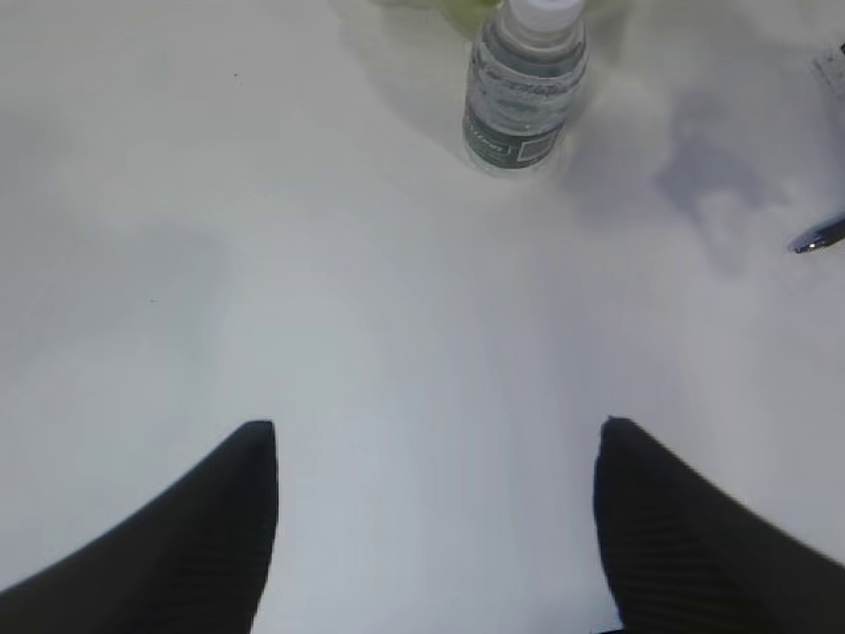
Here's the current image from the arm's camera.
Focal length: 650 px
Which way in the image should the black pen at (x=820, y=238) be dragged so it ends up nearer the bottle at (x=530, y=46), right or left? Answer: left
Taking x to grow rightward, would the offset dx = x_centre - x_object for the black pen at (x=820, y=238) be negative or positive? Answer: negative
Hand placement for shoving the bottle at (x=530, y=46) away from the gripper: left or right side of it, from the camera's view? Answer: left
